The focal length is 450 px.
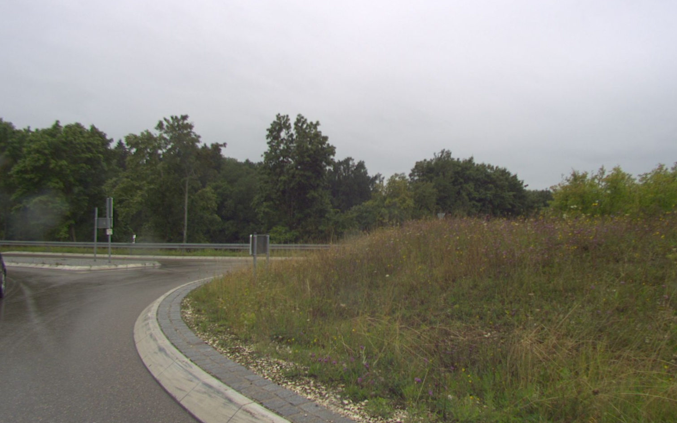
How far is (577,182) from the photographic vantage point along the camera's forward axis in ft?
37.1

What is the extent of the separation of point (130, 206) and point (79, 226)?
30.3 ft

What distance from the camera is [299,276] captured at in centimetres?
958

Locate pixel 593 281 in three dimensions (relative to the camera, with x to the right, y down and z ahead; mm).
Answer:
(3324, 892, 5734)

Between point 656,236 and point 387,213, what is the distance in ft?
116

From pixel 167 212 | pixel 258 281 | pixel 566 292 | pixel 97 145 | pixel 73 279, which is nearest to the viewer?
pixel 566 292

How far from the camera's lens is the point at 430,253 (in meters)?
8.41

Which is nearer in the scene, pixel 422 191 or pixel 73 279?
pixel 73 279

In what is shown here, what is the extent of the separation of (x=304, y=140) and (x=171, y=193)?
1503 cm

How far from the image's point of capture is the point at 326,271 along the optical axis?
899cm

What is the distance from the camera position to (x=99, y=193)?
46.2 metres

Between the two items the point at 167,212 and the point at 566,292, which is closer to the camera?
the point at 566,292

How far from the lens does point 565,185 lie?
12690 millimetres

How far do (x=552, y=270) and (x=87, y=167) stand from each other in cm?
4671

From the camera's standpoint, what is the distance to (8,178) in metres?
49.0

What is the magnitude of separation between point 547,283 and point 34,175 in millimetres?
46454

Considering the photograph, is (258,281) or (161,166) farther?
(161,166)

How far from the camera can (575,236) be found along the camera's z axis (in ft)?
22.6

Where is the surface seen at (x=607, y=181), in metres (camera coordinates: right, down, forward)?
(6.53, -0.71, 10.67)

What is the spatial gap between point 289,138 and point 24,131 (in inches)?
1170

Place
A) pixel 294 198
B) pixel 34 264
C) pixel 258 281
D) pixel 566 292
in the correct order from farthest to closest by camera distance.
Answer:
pixel 294 198, pixel 34 264, pixel 258 281, pixel 566 292

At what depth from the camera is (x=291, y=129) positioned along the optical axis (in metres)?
39.7

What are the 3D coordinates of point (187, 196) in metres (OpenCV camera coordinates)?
(-13.87, -1.30, 41.83)
